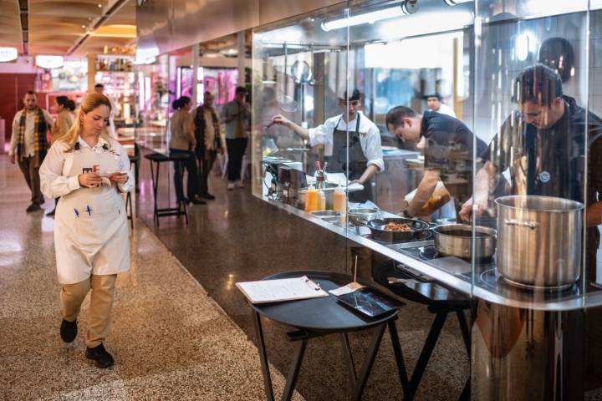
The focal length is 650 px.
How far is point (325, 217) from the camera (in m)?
3.465
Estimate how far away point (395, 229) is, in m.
2.932
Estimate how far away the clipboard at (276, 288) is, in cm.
246.5
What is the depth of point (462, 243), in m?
2.461
